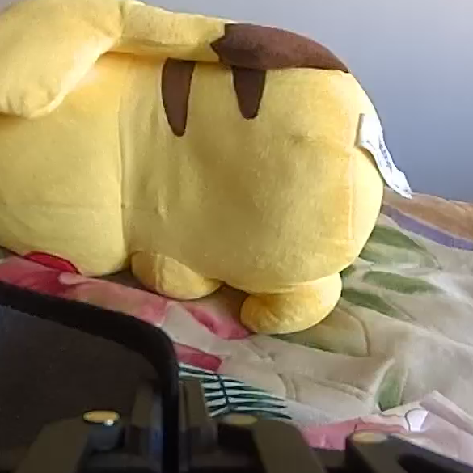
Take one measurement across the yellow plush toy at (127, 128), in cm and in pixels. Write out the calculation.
Actual span ≈ 21.6 cm
Endpoints: (89, 274), (159, 9)
Span in pixels = √((159 − 89)² + (274 − 9)²) = 274 px
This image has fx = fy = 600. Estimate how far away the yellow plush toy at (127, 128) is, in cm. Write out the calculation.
Distance = focal length × actual span / span in pixels = 600 × 21.6 / 274 = 47.3 cm
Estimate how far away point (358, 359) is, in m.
0.421
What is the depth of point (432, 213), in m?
0.619
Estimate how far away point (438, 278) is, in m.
0.524
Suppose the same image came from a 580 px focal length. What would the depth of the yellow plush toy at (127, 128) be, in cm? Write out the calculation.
Distance = focal length × actual span / span in pixels = 580 × 21.6 / 274 = 45.7 cm
